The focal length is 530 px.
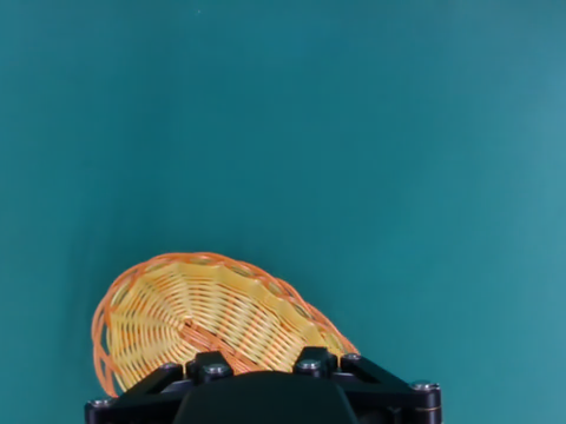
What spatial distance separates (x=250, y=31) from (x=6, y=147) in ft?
0.702

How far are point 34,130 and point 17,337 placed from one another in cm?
16.5

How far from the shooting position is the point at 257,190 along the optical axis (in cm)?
42.4

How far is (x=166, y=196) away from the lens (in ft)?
1.383

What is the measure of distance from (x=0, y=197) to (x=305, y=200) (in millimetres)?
242

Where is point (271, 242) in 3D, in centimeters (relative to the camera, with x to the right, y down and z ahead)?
(-0.9, 2.4, 42.4)

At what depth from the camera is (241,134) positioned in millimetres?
424

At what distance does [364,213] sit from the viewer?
426 millimetres

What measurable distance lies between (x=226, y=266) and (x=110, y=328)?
96 mm

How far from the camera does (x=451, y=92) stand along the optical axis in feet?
1.404

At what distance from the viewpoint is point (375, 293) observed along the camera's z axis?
16.75 inches

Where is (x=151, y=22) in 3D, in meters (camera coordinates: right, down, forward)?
(-0.104, -0.149, 0.422)

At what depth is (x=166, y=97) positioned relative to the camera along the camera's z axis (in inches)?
16.62

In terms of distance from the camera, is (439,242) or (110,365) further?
(439,242)

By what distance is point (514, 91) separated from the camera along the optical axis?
429mm

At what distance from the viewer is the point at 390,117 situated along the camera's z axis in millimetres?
427

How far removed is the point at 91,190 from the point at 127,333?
0.383 feet

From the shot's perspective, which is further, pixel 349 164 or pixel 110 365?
pixel 349 164

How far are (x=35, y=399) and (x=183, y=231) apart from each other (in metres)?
0.177

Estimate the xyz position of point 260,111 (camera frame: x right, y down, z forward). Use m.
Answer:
(-0.018, -0.080, 0.424)
